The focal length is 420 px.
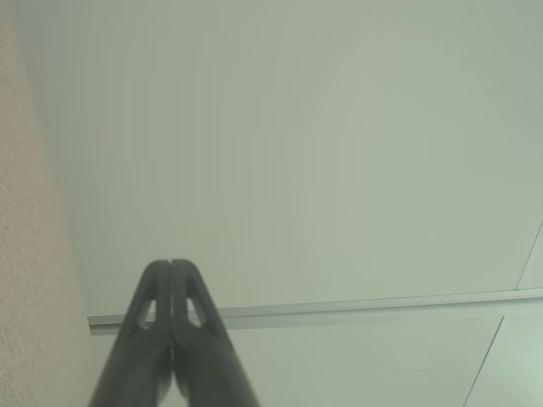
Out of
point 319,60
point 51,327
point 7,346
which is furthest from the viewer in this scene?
point 319,60

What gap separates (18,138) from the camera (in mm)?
320

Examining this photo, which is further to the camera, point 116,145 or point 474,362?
point 474,362

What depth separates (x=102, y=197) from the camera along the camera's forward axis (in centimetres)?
56.2

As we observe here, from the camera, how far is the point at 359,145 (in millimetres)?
508

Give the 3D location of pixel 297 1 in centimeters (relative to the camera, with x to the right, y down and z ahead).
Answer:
(2.5, -20.9, 47.1)

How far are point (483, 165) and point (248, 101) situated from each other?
0.307 m

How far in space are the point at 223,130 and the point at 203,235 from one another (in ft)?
0.455

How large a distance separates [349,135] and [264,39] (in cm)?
13.9

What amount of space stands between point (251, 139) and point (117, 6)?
21.5 centimetres

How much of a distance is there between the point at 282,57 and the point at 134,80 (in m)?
0.175

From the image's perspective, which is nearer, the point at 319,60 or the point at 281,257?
the point at 319,60

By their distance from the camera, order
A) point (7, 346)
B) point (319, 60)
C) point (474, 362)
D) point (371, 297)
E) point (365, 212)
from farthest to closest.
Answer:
point (474, 362) → point (371, 297) → point (365, 212) → point (319, 60) → point (7, 346)

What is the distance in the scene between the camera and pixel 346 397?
2.574ft

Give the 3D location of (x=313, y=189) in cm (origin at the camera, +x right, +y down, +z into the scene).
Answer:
(4.7, -1.6, 52.3)

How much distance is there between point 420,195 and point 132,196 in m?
0.358

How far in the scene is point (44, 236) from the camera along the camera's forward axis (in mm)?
361

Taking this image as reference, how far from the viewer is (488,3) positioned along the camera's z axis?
528 mm

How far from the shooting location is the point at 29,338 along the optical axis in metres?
0.296

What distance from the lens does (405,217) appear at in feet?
1.838

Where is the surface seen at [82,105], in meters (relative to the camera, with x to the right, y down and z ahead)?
(-0.236, -0.126, 0.512)

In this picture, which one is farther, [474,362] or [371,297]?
[474,362]

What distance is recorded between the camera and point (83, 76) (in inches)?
19.72
